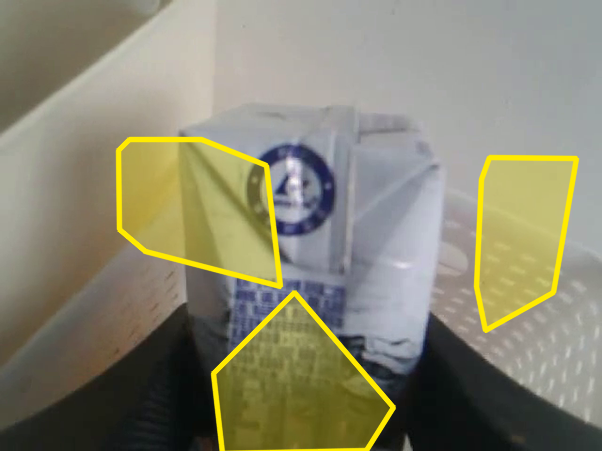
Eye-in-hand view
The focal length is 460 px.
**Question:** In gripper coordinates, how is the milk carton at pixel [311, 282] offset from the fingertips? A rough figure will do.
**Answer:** Right 0 cm; up 3 cm; back 3 cm

